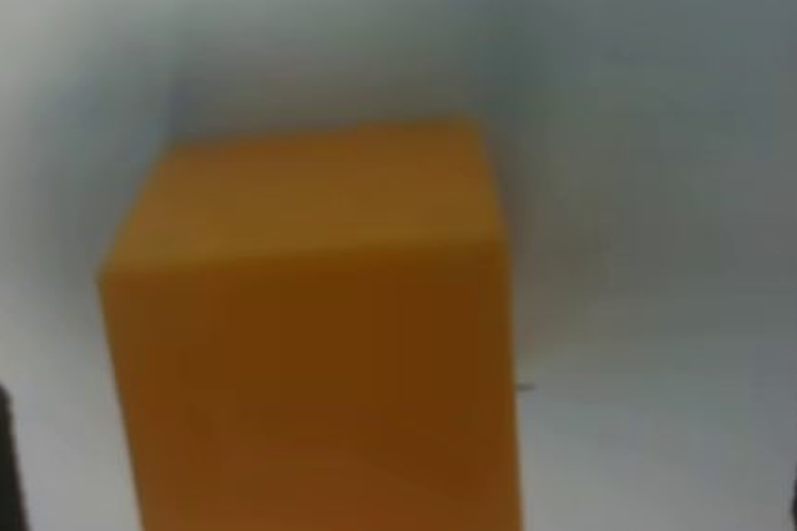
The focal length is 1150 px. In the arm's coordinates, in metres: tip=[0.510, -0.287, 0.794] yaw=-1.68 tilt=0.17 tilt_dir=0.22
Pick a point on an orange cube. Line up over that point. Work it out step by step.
Orange cube: at (322, 341)
Where the gripper would land: (384, 420)
Error right in the picture ≈ -0.007 m
Error up in the picture ≈ 0.008 m
Picture right, in the arm's axes = (cos(yaw), sin(yaw)) = (cos(-1.68), sin(-1.68)) = (-0.109, -0.994)
Picture up, in the arm's axes = (-sin(yaw), cos(yaw)) = (0.994, -0.109)
Move = error right · picture right + error up · picture up = -0.007 · (-0.109, -0.994) + 0.008 · (0.994, -0.109) = (0.009, 0.006) m
Target = tip + move = (0.510, -0.287) + (0.009, 0.006) = (0.519, -0.281) m
Distance to move = √(0.009² + 0.006²) = 0.011 m
Already lined up (within 0.02 m)? 0.011 < 0.02, so yes
